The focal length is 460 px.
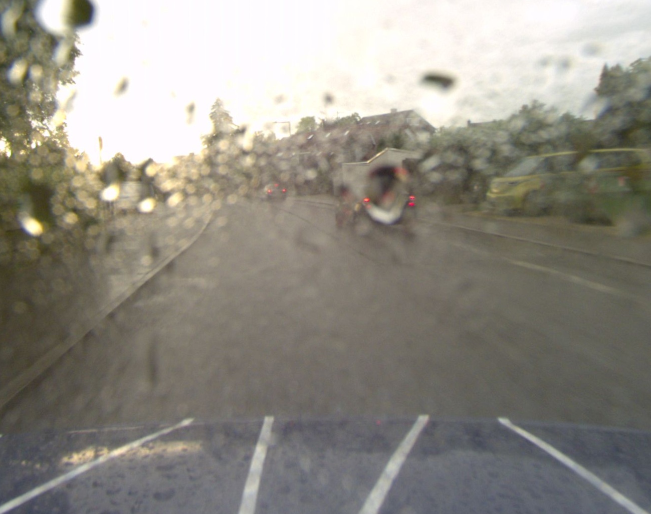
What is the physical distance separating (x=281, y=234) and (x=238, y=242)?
1.44m

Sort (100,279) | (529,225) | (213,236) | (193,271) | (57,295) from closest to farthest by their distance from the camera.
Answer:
(57,295) → (100,279) → (193,271) → (529,225) → (213,236)

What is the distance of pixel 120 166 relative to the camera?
55003 mm

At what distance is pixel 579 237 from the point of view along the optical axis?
10.2 meters

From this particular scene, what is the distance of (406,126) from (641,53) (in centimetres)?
2949

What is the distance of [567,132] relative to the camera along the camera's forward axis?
1778 centimetres

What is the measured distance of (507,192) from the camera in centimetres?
1431

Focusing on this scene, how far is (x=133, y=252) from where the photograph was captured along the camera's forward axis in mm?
10544

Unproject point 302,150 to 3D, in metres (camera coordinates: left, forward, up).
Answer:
(3.49, 61.19, 14.62)

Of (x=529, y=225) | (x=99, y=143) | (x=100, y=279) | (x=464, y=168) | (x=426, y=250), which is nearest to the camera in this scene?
(x=100, y=279)

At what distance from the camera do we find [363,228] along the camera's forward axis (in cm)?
1389

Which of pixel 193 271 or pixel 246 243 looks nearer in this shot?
pixel 193 271

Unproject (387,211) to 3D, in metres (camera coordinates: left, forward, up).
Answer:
(-1.45, 11.69, 1.19)

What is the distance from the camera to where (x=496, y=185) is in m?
14.9

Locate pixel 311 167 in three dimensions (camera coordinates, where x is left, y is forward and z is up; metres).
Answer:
(2.15, 58.61, 11.81)

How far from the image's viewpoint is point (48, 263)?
8.79m

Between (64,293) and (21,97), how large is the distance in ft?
95.7

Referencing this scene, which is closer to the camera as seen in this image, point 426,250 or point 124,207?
point 426,250

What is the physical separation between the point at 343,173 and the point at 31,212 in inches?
1217

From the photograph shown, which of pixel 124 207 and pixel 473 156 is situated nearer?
pixel 473 156

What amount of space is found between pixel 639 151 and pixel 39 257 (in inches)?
639

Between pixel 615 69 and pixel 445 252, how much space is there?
14397mm

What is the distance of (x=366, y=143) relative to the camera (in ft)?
171
